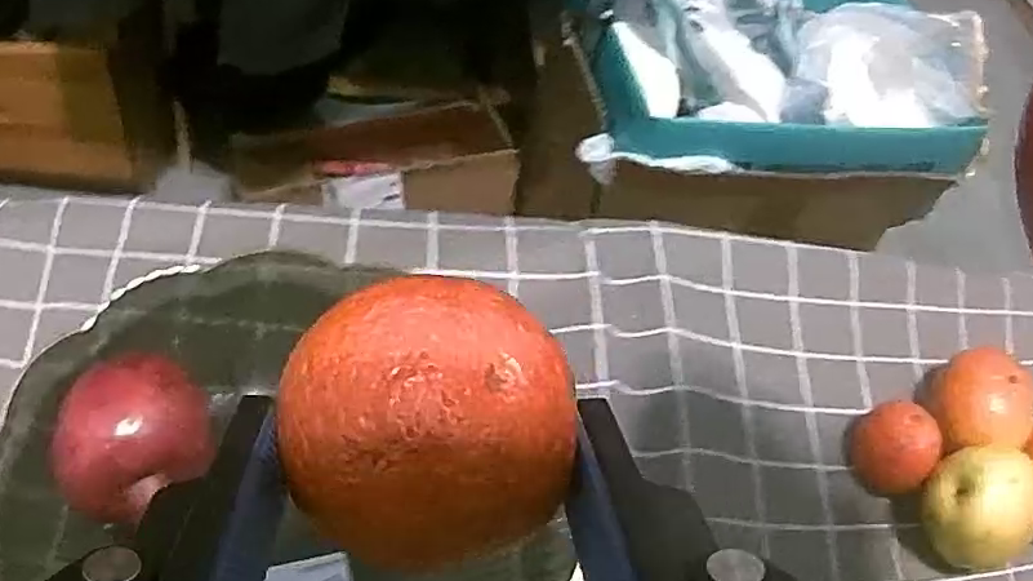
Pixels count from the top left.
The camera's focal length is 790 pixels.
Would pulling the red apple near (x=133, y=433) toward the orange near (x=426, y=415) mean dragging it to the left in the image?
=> no
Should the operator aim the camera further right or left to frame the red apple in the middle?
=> left
